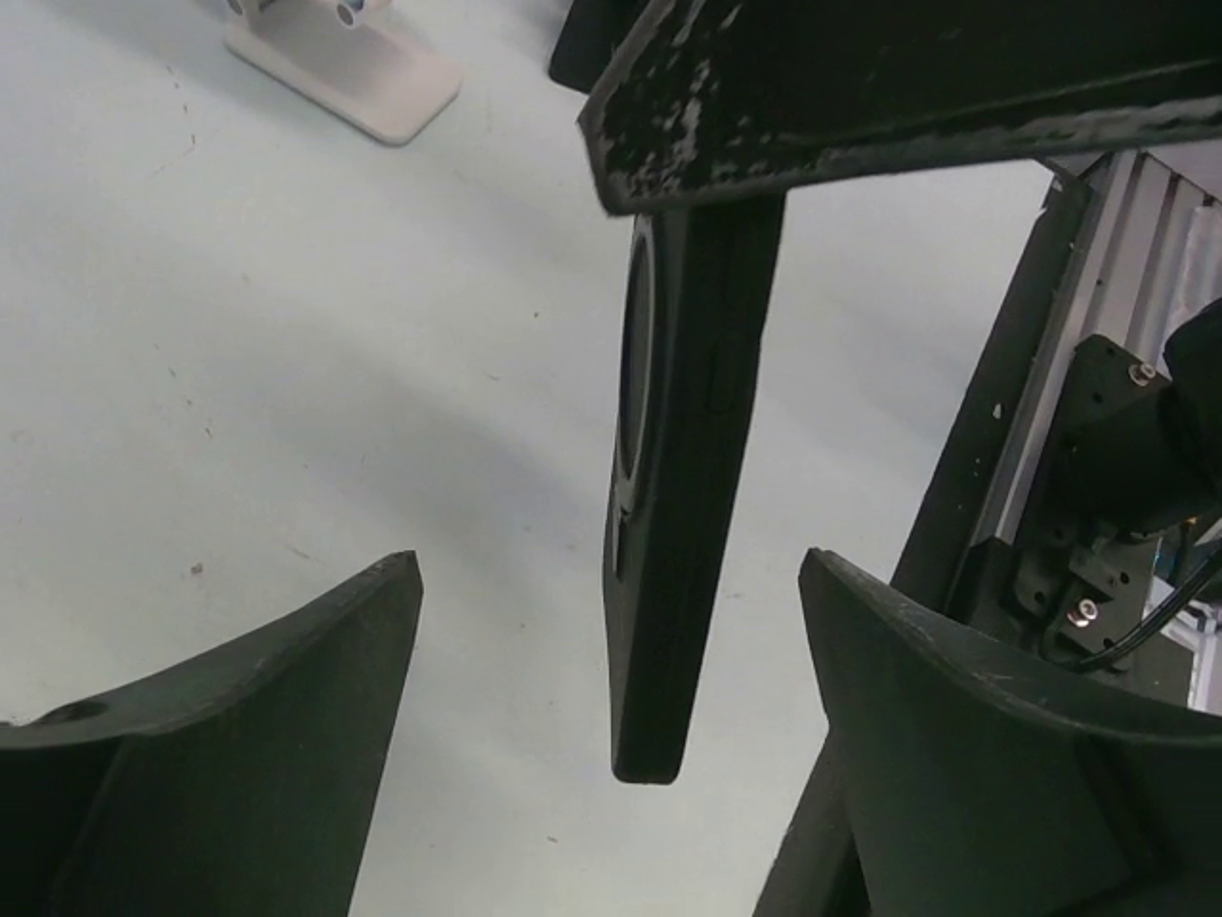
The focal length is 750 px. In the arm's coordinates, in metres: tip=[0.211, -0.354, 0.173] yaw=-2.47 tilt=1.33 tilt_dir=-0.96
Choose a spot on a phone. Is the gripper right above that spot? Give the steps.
Phone: at (688, 478)
Where the gripper would land: (608, 553)
Error right in the image ≈ 0.000 m
Error up in the image ≈ -0.004 m
Image right, in the arm's axes = (cos(yaw), sin(yaw)) = (cos(-2.47), sin(-2.47)) = (-0.783, -0.622)
Image up, in the arm's axes = (-sin(yaw), cos(yaw)) = (0.622, -0.783)
Move = error right × image right + error up × image up = 0.000 × (-0.783, -0.622) + (-0.004) × (0.622, -0.783) = (-0.002, 0.003) m
Goal = tip + move = (0.211, -0.354) + (-0.002, 0.003) = (0.209, -0.351) m
Length of the move = √((-0.002)² + 0.003²) = 0.004 m
Lined up (within 0.02 m)? 0.004 < 0.02, so yes
